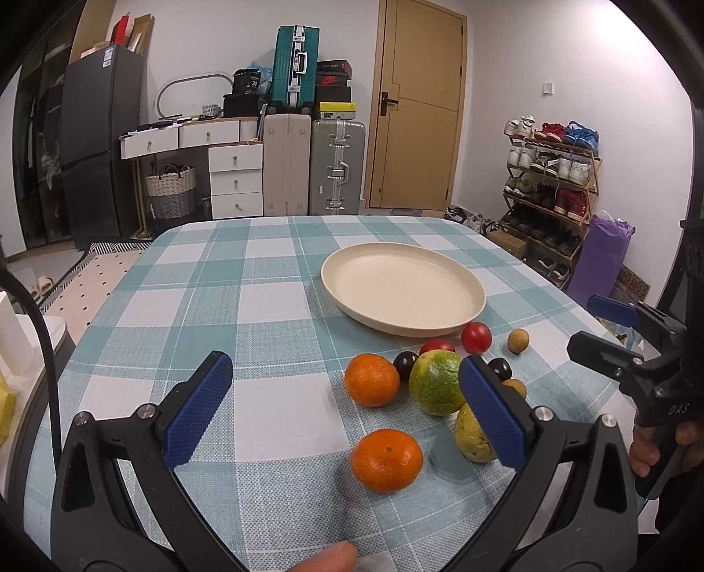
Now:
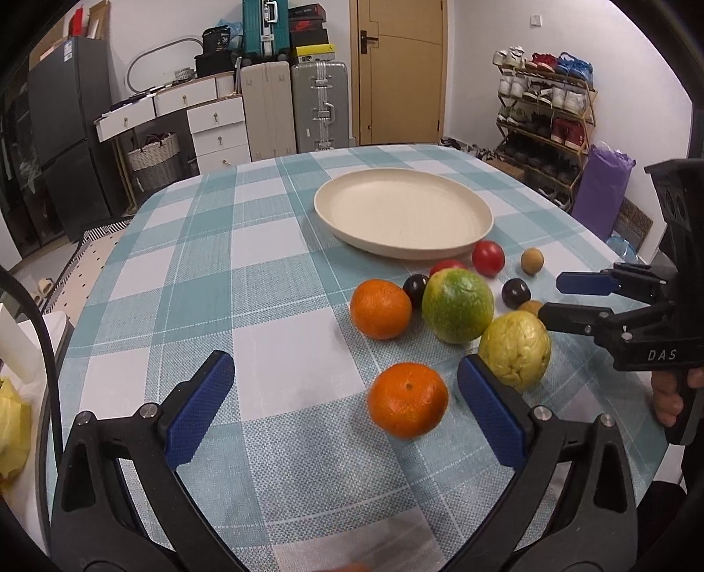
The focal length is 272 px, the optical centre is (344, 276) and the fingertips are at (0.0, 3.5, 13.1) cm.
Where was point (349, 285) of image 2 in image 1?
[345, 354]
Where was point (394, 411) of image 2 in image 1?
[374, 468]
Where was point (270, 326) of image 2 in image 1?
[269, 382]
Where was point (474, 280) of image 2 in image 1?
[457, 362]
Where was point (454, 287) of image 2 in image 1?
[439, 368]
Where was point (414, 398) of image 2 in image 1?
[392, 459]
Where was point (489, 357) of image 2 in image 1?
[464, 428]
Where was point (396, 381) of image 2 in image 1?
[378, 443]
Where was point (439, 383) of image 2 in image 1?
[416, 449]
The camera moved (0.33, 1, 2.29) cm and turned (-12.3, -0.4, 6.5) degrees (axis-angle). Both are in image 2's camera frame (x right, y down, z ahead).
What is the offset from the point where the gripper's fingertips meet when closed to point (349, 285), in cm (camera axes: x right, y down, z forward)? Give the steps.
Match in image 1: (345, 354)
Lens distortion: small
Corrected for the turn = (345, 354) rotated by (12.3, 0.4, -6.5) degrees = (352, 293)
Parallax in y = 293 - 285 = 8 px, too small to triangulate
Estimated depth ≈ 22.1 cm
Right of the camera = (x - centre x) * depth / focal length = (349 - 344) * 22.1 / 272 = 0.4 cm
Down from the camera = (y - centre y) * depth / focal length = (285 - 276) * 22.1 / 272 = 0.7 cm
Offset = (right, down, depth) - fingertips = (0.4, 0.7, 22.1) - (0.0, 3.5, 13.1) = (0.4, -2.8, 9.0) cm
If I closed now, would that point be between the fingertips? no
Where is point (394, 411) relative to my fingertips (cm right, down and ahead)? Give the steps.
Match in image 1: (374, 468)
Lens distortion: too large to triangulate
Estimated depth ≈ 11.3 cm
Right of the camera ≈ 2.3 cm
Down from the camera ≈ 6.2 cm
Offset = (right, down, depth) - fingertips = (2.3, 6.2, 11.3) - (0.0, 3.5, 13.1) = (2.3, 2.7, -1.8) cm
If I closed now, would that point be between the fingertips? no
